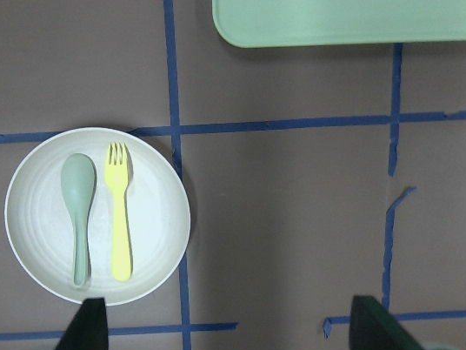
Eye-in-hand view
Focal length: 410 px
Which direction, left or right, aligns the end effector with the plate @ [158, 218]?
Left.
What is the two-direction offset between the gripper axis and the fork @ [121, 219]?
104 mm left, 36 mm down.
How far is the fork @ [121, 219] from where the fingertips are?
310 mm.
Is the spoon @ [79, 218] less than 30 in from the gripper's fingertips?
Yes.
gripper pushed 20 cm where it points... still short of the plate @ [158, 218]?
Yes.
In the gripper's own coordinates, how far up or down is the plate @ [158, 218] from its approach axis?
36 mm down.
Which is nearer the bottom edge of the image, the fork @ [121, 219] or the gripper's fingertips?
The gripper's fingertips.
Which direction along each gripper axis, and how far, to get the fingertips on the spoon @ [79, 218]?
151 mm left, 34 mm down, 291 mm forward.
